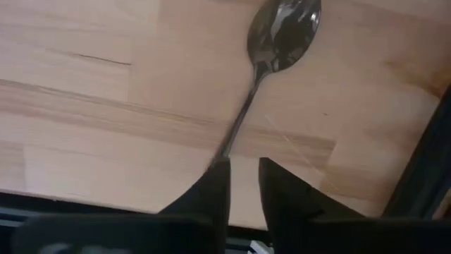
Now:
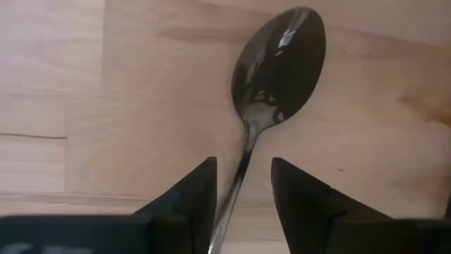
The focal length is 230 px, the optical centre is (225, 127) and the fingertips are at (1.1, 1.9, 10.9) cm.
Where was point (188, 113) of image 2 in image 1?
[213, 55]
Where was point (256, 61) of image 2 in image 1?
[265, 21]
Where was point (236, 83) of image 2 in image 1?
[250, 37]
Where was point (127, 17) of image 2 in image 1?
out of view
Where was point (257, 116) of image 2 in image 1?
[264, 62]
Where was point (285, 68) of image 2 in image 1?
[287, 30]
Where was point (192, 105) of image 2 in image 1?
[217, 49]
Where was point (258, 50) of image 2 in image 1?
[267, 14]
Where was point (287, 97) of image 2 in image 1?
[287, 52]
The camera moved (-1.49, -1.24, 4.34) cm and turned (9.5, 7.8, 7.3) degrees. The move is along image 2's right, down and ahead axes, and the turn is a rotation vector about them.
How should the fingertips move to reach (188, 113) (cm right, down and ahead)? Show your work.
Match in image 1: (213, 55)
Lens distortion: small
Corrected for the turn = (213, 55) rotated by (-9.5, -7.8, -7.3) degrees = (176, 98)
Disparity in y = 98 - 113 = -15 px
Pixels from centre = 98 - 127 = -29 px
Depth = (focal length * move down - pixels from centre * move ahead) / disparity = (230 * (-1.24) - (-29) * 4.34) / (-15) = (-285.2 - (-125.86)) / (-15) = -159.34 / (-15) = 10.6 cm
Right of the camera = (x - centre x) * depth / focal length = (188 - 225) * 10.6 / 230 = -1.7 cm
Down from the camera = (y - centre y) * depth / focal length = (113 - 127) * 10.6 / 230 = -0.6 cm
Offset = (right, down, depth) - fingertips = (-1.7, -0.6, 10.6) - (1.1, 1.9, 10.9) = (-2.8, -2.5, -0.3) cm
Is that point where the fingertips would close? no
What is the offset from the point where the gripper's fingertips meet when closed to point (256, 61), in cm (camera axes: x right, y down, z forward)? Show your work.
Match in image 1: (265, 21)
Lens distortion: small
Corrected for the turn = (265, 21) rotated by (-9.5, -7.8, -7.3) degrees = (221, 63)
Disparity in x = 221 - 256 = -35 px
Pixels from centre = 221 - 225 = -4 px
Depth = (focal length * move right - pixels from centre * move ahead) / disparity = (230 * (-1.49) - (-4) * 4.34) / (-35) = (-342.7 - (-17.36)) / (-35) = -325.34 / (-35) = 9.3 cm
Right of the camera = (x - centre x) * depth / focal length = (256 - 225) * 9.3 / 230 = 1.3 cm
Down from the camera = (y - centre y) * depth / focal length = (61 - 127) * 9.3 / 230 = -2.7 cm
Offset = (right, down, depth) - fingertips = (1.3, -2.7, 9.3) - (1.1, 1.9, 10.9) = (0.2, -4.6, -1.6) cm
Is that point where the fingertips would close? no
